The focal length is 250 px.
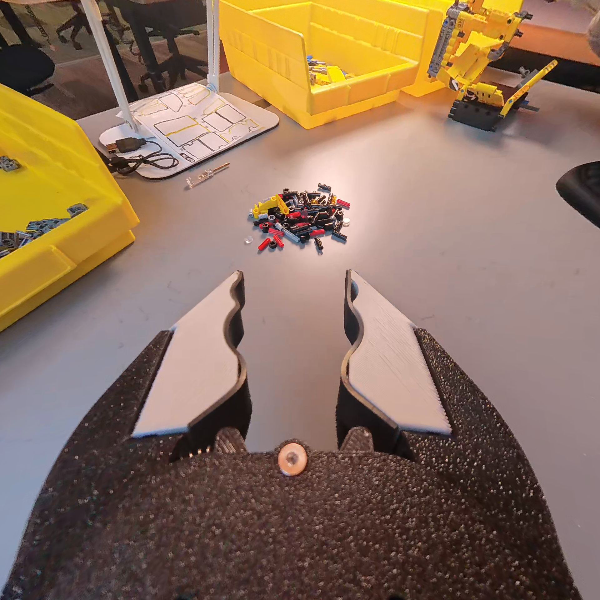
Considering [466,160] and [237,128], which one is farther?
[237,128]

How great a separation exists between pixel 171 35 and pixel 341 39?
7.199ft

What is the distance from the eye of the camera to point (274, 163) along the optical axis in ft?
1.08

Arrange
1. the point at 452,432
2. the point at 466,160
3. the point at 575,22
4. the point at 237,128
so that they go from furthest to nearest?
the point at 575,22 → the point at 237,128 → the point at 466,160 → the point at 452,432

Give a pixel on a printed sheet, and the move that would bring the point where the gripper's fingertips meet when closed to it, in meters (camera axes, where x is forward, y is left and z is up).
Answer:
[194,123], offset (0.205, 0.149, 0.236)

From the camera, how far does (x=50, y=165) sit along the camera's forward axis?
252mm

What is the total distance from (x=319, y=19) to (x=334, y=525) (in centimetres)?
72.6

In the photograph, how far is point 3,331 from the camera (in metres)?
0.20

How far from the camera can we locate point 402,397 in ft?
0.23

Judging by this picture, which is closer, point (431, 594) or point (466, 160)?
point (431, 594)

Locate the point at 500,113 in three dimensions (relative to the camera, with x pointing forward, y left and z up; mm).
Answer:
(352, -280, 261)

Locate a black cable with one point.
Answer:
[131, 145]

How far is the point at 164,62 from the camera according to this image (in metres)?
2.02

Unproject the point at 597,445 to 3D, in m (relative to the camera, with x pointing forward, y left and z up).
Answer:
(0.159, -0.187, -0.092)

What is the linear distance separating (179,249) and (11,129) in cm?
21.0

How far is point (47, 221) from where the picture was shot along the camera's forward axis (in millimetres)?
253

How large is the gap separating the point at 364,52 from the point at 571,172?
37.6 cm

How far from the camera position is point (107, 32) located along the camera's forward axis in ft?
4.30

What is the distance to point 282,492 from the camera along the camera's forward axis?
0.05 m
